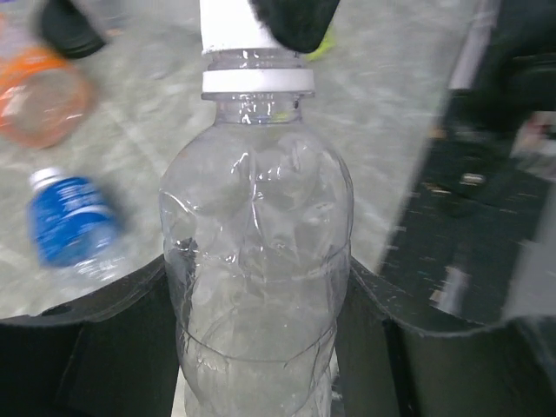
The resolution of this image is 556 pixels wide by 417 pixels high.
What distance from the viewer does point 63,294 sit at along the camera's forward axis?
34.5 centimetres

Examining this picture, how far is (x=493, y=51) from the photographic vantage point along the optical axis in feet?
0.858

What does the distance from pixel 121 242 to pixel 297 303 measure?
316mm

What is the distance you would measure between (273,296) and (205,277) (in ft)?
0.061

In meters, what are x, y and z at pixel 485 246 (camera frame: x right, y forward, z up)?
(0.197, 0.319, -0.034)

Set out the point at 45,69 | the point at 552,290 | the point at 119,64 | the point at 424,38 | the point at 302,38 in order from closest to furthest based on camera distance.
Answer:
the point at 302,38
the point at 552,290
the point at 45,69
the point at 424,38
the point at 119,64

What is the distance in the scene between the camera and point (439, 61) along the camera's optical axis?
38.5 cm

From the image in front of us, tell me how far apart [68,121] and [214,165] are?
0.384 m

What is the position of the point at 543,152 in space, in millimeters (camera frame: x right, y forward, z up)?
(269, 339, 59)

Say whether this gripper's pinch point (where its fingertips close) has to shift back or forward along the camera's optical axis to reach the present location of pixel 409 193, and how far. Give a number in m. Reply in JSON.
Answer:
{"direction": "forward", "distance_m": 0.194}

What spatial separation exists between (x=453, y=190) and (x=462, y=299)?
10.4 cm

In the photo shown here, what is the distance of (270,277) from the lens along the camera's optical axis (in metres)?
0.085

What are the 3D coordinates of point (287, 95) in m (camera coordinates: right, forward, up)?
(0.003, 0.087, 0.030)

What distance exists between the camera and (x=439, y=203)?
33.5cm

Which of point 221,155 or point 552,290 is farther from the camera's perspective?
point 552,290

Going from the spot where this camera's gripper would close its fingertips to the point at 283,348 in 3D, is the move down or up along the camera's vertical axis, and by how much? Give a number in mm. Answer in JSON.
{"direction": "down", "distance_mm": 19}

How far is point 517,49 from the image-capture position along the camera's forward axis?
0.242 metres

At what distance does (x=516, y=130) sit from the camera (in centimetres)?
33.3

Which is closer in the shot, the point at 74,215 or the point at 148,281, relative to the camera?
the point at 148,281

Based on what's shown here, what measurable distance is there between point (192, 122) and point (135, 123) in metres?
0.069

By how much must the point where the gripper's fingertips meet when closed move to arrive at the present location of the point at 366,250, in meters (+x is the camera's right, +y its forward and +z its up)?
(0.093, 0.182, -0.021)

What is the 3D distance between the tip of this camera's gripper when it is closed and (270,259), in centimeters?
6.5

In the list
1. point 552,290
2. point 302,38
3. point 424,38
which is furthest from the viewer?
point 424,38

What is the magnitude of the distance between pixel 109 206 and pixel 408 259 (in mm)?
315

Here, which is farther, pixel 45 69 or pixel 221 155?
pixel 45 69

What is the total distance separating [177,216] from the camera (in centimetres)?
9.5

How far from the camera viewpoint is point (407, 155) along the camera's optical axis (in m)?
0.355
